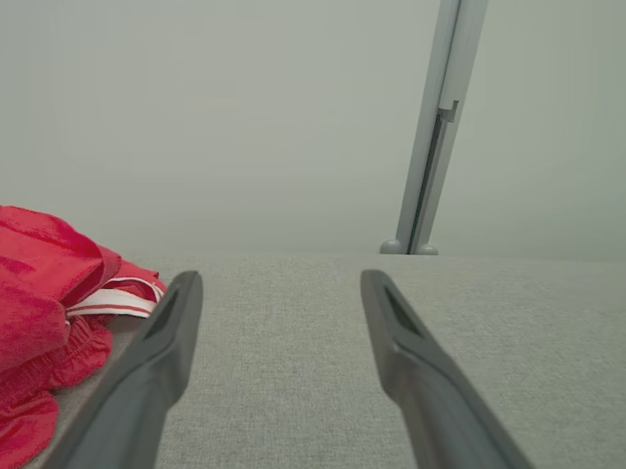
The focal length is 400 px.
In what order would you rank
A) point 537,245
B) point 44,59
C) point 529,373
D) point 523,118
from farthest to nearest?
point 537,245
point 523,118
point 44,59
point 529,373

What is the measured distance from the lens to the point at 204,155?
2.328 ft

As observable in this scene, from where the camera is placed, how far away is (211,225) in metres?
0.767

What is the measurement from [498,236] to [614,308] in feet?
1.403

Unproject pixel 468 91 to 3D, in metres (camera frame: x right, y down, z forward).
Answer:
(0.254, -0.234, 0.681)

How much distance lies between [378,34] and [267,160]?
0.880ft

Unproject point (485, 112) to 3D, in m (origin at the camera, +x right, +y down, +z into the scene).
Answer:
(0.288, -0.204, 0.697)

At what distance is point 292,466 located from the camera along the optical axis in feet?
0.692

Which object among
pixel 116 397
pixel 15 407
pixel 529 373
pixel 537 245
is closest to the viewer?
pixel 116 397

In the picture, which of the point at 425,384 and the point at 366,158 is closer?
the point at 425,384

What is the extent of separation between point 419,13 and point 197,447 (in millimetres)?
666

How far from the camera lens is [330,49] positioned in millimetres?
651

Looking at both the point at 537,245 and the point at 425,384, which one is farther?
the point at 537,245

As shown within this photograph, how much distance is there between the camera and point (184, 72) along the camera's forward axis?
0.651 meters

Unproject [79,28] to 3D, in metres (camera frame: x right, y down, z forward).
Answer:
(-0.364, -0.323, 0.611)

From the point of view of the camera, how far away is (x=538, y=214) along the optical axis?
0.780 m

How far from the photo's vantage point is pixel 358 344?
1.001ft

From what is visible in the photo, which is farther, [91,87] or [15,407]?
[91,87]

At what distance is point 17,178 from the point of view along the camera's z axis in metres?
0.703

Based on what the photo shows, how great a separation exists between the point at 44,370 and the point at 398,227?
665mm

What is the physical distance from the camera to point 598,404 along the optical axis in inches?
10.50

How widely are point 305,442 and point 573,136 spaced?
0.731 m

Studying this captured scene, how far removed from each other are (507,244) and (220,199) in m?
0.565
